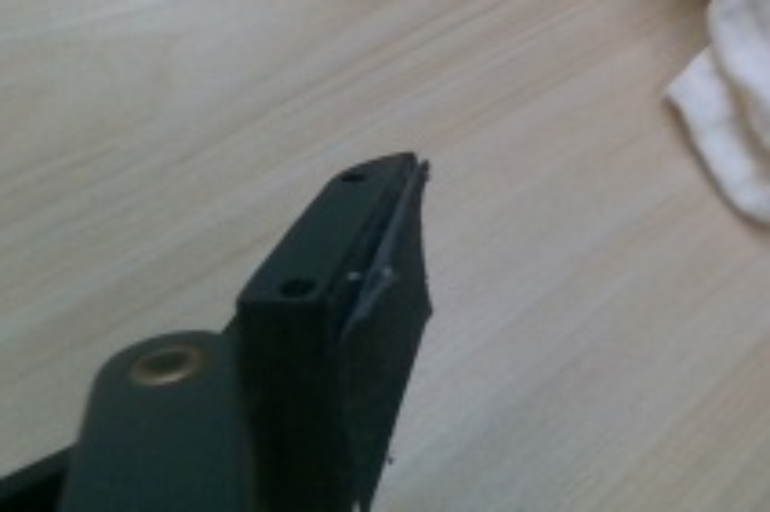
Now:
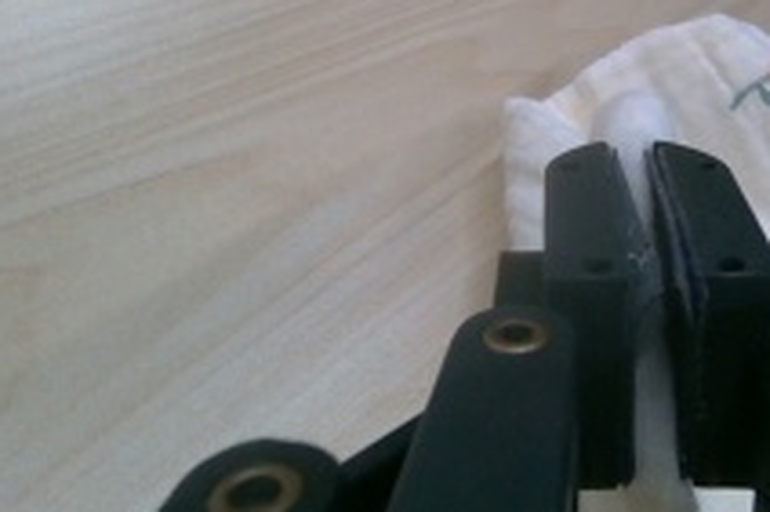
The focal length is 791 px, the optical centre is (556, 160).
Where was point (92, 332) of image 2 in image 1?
[211, 80]
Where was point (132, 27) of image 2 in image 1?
out of view
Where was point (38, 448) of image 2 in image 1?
[173, 148]
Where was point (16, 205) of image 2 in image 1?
out of view
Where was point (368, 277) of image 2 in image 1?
[422, 60]
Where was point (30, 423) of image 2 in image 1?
[168, 133]
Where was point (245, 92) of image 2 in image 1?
out of view
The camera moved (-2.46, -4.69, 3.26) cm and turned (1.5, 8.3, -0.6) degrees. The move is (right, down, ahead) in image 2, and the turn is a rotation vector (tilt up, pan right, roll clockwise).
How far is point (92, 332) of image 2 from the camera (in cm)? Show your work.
Match in image 1: (211, 80)
Lens distortion: small
With the camera's turn undone = (211, 80) rotated by (-1.5, -8.3, 0.6) degrees = (66, 91)
Shift in y = 91 - 332 = -241 px
Pixels from centre = 91 - 160 = -69 px
Depth = (focal length × move down - pixels from centre × move ahead) / shift = (791 × (-4.69) - (-69) × 3.26) / (-241) = (-3709.79 - (-224.94)) / (-241) = -3484.85 / (-241) = 14.5 cm
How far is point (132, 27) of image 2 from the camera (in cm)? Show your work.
Match in image 1: out of view, so can't triangulate
Depth by eye ≈ 18.9 cm
